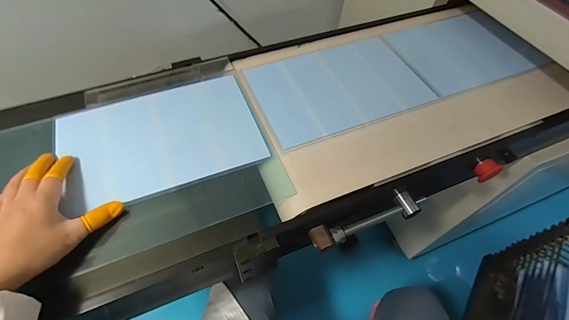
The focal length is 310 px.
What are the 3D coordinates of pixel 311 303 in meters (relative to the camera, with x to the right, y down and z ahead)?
(0.095, 0.517, 1.132)

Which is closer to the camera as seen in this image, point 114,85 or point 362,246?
point 114,85

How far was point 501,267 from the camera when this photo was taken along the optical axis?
985 millimetres

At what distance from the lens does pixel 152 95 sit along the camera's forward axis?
0.463 metres

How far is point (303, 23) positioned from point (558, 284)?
89.4cm

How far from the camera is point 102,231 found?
345mm

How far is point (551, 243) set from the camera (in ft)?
2.708

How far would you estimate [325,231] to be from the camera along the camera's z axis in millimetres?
383

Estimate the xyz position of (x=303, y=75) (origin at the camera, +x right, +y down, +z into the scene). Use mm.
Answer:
(31, -141, 503)

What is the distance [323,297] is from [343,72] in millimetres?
886

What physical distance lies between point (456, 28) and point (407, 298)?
529mm

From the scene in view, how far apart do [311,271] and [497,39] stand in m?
0.914

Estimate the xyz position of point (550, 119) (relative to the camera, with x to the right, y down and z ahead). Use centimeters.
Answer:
(47.4, -7.4, 56.5)

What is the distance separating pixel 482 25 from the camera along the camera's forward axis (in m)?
0.607

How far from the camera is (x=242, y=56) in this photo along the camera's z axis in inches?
20.51

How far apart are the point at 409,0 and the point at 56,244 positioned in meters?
0.774

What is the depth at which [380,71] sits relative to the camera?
51.5cm

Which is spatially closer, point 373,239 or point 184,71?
point 184,71

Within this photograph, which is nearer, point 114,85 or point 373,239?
point 114,85

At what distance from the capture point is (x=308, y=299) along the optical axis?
1.137 metres

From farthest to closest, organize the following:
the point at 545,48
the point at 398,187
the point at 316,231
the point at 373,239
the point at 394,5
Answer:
the point at 373,239 → the point at 394,5 → the point at 545,48 → the point at 398,187 → the point at 316,231

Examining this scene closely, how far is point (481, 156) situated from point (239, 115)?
36.5 cm

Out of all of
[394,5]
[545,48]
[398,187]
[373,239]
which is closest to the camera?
[398,187]
